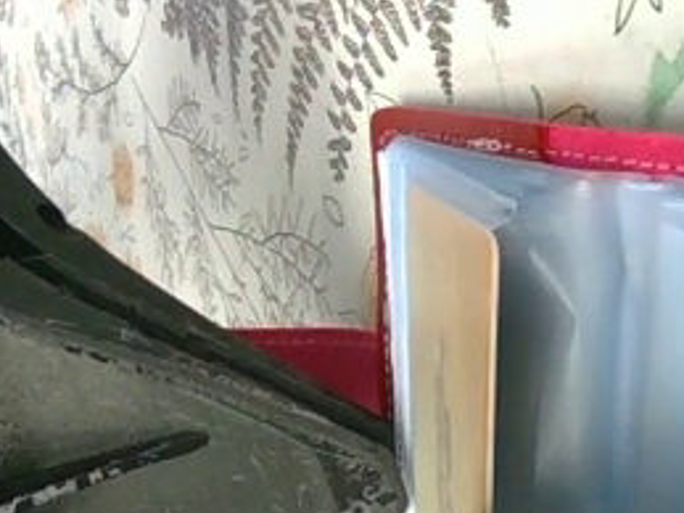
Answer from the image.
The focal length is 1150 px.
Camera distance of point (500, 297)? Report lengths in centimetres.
16.4
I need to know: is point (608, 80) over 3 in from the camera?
Yes
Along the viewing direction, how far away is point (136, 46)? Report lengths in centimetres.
33.0
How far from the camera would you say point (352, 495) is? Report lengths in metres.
0.193
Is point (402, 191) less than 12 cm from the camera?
No
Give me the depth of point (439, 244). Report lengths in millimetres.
175
